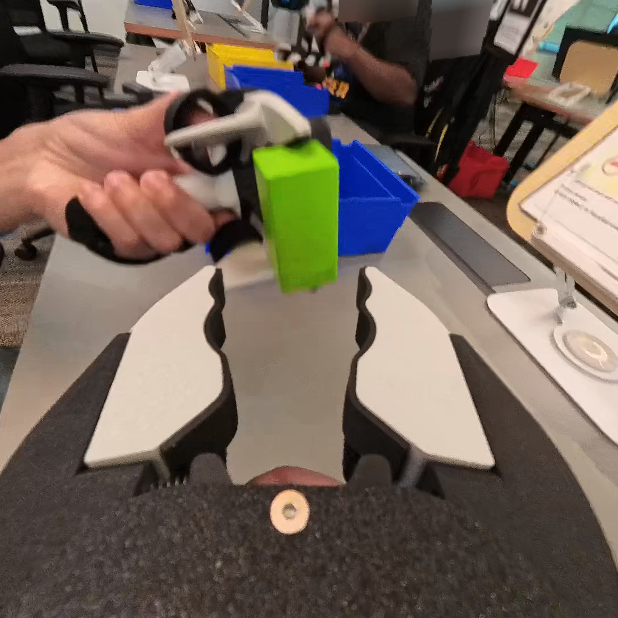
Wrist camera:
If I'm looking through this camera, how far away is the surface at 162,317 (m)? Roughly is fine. 0.09 m, roughly.
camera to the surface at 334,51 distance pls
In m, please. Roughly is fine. About 0.93 m from the camera.
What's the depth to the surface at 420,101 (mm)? The surface at 420,101 sits about 1338 mm away.
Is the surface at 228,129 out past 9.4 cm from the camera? Yes
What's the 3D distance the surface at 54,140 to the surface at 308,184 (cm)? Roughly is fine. Roughly 18 cm in a straight line.
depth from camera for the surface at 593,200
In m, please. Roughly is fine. The surface at 593,200 sits about 0.35 m away.
